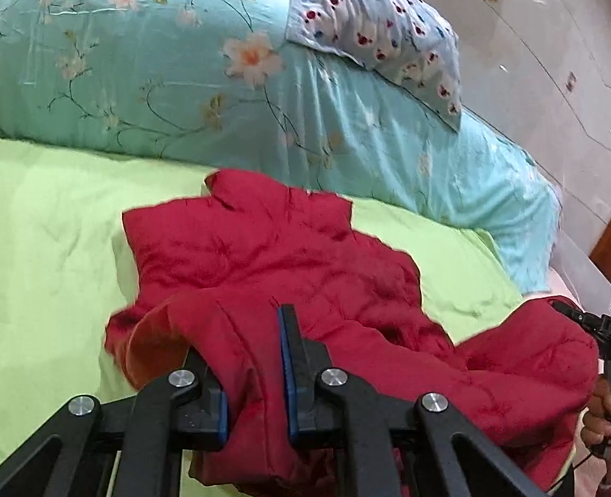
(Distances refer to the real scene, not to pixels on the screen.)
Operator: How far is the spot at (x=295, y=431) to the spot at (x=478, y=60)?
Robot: About 1.197 m.
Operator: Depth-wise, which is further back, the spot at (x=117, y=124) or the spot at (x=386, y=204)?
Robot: The spot at (x=386, y=204).
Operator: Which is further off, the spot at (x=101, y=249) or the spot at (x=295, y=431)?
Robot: The spot at (x=101, y=249).
